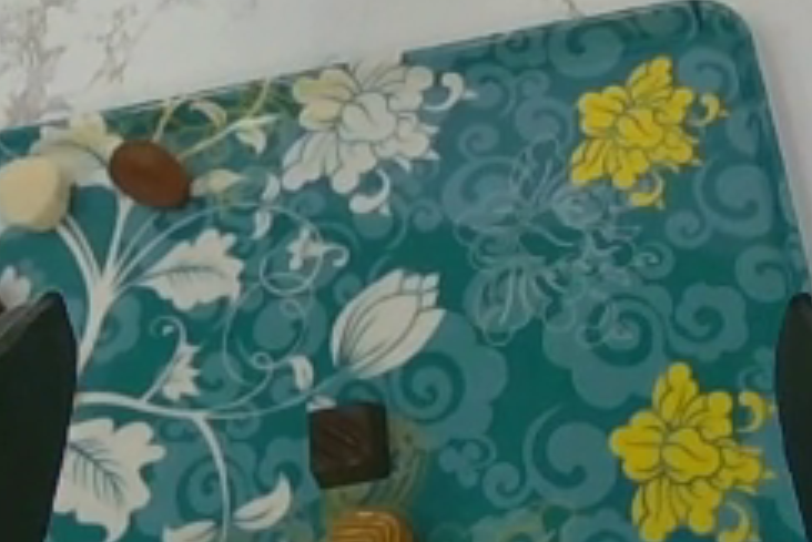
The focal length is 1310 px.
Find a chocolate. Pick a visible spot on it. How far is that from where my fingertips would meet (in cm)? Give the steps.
Where the fingertips would meet: at (416, 338), depth ≈ 14.9 cm
Chocolate: at (347, 440), depth ≈ 45.2 cm
Forward = object depth - fingertip depth = 45.2 - 14.9 = 30.3 cm
Right of the fingertips ≈ -2.8 cm
Down from the fingertips ≈ 7.8 cm
Total distance = √(forward² + right² + down²) = √(30.3² + (-2.8)² + 7.8²) = 31.4 cm
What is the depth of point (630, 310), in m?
0.464
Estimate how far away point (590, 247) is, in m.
0.480
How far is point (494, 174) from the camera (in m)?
0.506
